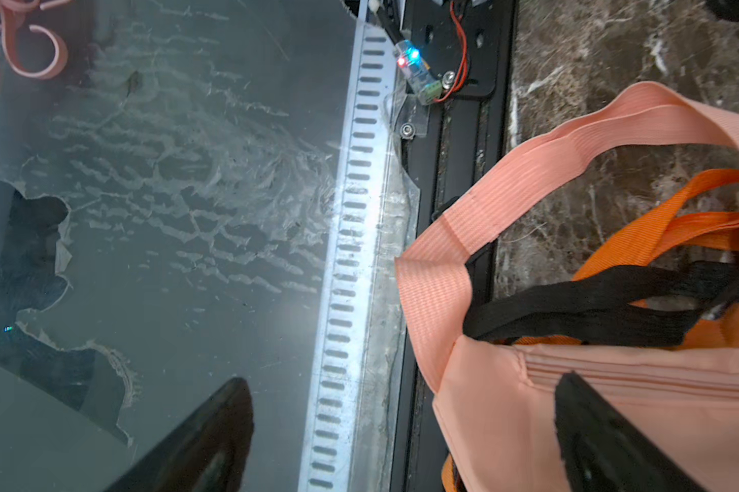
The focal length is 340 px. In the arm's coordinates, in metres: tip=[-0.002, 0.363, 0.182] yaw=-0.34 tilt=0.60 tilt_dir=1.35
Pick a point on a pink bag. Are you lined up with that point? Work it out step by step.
Pink bag: at (681, 398)
Where the gripper would land, going straight down: (416, 330)
Error right in the image ≈ 0.144 m
Error up in the image ≈ -0.037 m
Image right, in the arm's axes = (cos(yaw), sin(yaw)) = (cos(-0.34), sin(-0.34)) = (0.943, -0.333)
Image up, in the arm's axes = (-sin(yaw), cos(yaw)) = (0.333, 0.943)
Move = error right * image right + error up * image up = 0.144 * (0.943, -0.333) + (-0.037) * (0.333, 0.943) = (0.123, -0.083) m
Goal = tip + move = (-0.002, 0.363) + (0.123, -0.083) = (0.121, 0.280) m
Distance to move = sqrt(0.123^2 + (-0.083)^2) = 0.148 m
Lined up (within 0.02 m)? 0.148 >= 0.02, so no
